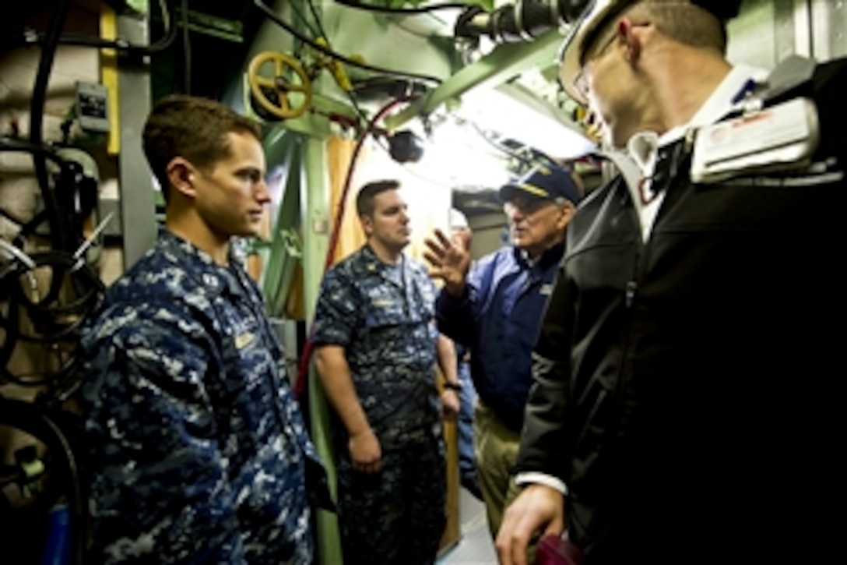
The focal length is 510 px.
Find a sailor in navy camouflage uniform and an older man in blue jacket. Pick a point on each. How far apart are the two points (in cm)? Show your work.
Sailor in navy camouflage uniform: pixel (196, 379), depth ≈ 92.1 cm
Older man in blue jacket: pixel (504, 315), depth ≈ 163.0 cm
Difference in the image plane ≈ 67.5 cm
Depth difference = 163.0 − 92.1 = 70.9 cm
Straight-line distance = √(difference in the image plane² + depth difference²) = √(67.5² + 70.9²) = 97.9 cm
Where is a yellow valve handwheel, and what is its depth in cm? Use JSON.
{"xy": [279, 84], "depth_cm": 153.0}
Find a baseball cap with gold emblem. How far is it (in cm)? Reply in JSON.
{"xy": [544, 185], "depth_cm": 167.9}
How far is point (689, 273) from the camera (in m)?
0.77
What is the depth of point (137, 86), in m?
1.29
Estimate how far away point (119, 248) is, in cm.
129.3
